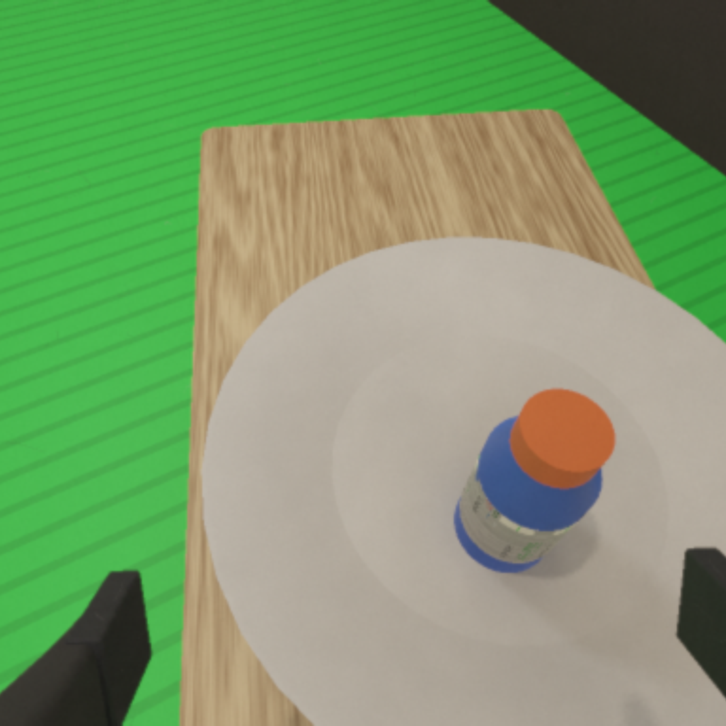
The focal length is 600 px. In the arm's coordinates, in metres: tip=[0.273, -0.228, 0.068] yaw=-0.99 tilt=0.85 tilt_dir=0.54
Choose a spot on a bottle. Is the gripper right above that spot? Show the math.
Bottle: pixel (534, 481)
Where the gripper would land if lowered straight down: (373, 684)
Offset right in the image ≈ 0.051 m
Offset up in the image ≈ 0.051 m
Image right, in the arm's axes = (cos(yaw), sin(yaw)) = (cos(-0.99), sin(-0.99)) = (0.549, -0.836)
Image up, in the arm's axes = (-sin(yaw), cos(yaw)) = (0.836, 0.549)
Move = offset right × image right + offset up × image up = 0.051 × (0.549, -0.836) + 0.051 × (0.836, 0.549) = (0.071, -0.015) m
Target = tip + move = (0.273, -0.228) + (0.071, -0.015) = (0.344, -0.243) m
Length of the move = √(0.071² + (-0.015)²) = 0.073 m
Lined up (within 0.02 m)? 0.073 ≥ 0.02, so no
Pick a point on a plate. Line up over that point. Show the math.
Plate: pixel (394, 452)
Where the gripper would land if lowered straight down: (373, 684)
Offset right in the image ≈ 0.016 m
Offset up in the image ≈ 0.099 m
Image right, in the arm's axes = (cos(yaw), sin(yaw)) = (cos(-0.99), sin(-0.99)) = (0.549, -0.836)
Image up, in the arm's axes = (-sin(yaw), cos(yaw)) = (0.836, 0.549)
Move = offset right × image right + offset up × image up = 0.016 × (0.549, -0.836) + 0.099 × (0.836, 0.549) = (0.092, 0.041) m
Target = tip + move = (0.273, -0.228) + (0.092, 0.041) = (0.365, -0.187) m
Length of the move = √(0.092² + 0.041²) = 0.101 m
Lined up already (within 0.02 m)? 0.101 ≥ 0.02, so no
